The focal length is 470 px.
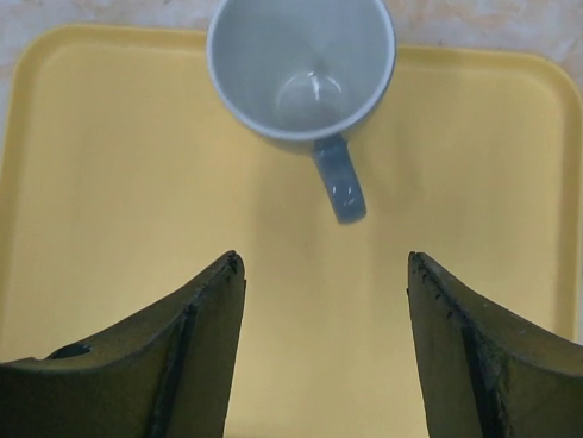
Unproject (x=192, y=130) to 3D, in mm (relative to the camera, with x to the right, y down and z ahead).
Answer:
(-55, -49, 260)

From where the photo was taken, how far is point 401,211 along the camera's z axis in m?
0.24

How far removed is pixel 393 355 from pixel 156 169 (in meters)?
0.16

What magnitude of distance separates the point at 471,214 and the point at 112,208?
0.20m

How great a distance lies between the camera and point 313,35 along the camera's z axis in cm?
21.2

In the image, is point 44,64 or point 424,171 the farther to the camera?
point 44,64

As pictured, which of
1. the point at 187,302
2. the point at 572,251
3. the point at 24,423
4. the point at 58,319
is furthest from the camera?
the point at 58,319

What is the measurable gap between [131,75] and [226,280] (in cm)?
18.6

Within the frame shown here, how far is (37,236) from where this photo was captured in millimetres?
266

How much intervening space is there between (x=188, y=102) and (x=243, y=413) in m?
0.17

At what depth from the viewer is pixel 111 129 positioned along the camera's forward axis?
26.5cm

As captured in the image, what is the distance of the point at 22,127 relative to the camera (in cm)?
26.7

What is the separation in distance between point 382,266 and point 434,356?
0.441 ft

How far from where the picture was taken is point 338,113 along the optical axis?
24.7cm

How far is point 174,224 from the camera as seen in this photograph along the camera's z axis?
25.8 centimetres

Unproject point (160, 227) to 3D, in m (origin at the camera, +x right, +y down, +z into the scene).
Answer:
(-0.071, 0.005, 0.259)

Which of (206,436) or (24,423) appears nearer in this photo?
(24,423)

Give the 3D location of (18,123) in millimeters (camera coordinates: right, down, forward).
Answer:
(-152, -54, 266)

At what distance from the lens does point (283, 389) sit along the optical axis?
0.25m

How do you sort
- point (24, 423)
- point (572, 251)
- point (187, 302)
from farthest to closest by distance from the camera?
point (572, 251) > point (187, 302) > point (24, 423)

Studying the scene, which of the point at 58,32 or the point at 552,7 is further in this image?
the point at 58,32

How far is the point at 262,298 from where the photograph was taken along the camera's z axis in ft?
0.82

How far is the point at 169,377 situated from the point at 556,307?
214 mm
